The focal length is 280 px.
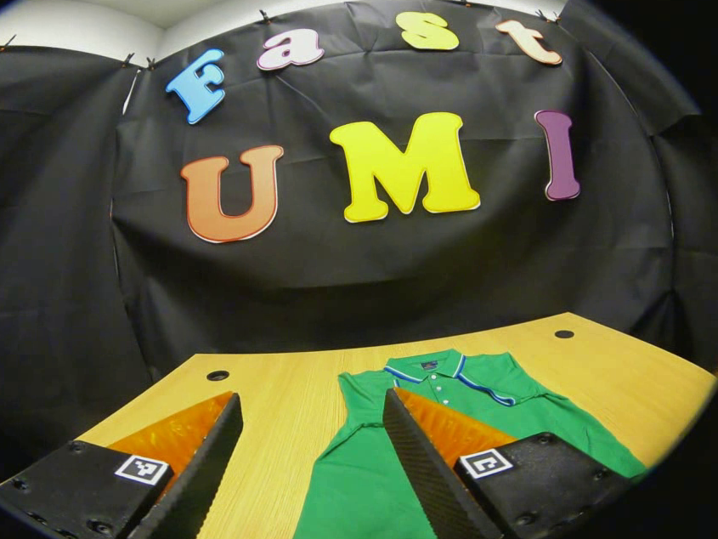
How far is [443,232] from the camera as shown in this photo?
70.3 cm

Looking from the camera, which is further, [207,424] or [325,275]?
[325,275]

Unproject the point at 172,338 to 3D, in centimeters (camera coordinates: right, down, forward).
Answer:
(-60.7, 25.7, 71.3)

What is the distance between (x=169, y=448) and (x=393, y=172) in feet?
2.44

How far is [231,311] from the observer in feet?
2.38

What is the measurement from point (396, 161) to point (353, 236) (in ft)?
0.87

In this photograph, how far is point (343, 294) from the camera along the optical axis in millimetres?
727

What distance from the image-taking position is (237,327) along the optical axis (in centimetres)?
73.0

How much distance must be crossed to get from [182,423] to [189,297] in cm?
77.4

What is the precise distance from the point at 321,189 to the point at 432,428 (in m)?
0.69

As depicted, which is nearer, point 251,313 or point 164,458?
point 164,458

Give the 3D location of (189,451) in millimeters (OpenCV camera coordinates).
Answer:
(-62, 80, 67)

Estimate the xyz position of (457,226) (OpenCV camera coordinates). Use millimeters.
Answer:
(271, -133, 704)

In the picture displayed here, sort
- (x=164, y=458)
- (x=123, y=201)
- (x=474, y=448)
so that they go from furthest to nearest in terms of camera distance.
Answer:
(x=123, y=201) → (x=474, y=448) → (x=164, y=458)

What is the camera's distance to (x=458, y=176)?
0.69 meters

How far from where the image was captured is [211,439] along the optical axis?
79 mm

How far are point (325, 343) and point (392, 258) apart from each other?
32.9cm

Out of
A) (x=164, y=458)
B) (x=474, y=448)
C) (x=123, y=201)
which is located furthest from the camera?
(x=123, y=201)

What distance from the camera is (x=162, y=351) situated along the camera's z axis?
70.6 cm

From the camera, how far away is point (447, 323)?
0.76m

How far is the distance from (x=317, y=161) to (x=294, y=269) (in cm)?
34.4

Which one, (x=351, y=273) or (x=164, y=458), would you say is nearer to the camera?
(x=164, y=458)

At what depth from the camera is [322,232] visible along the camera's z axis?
0.70m
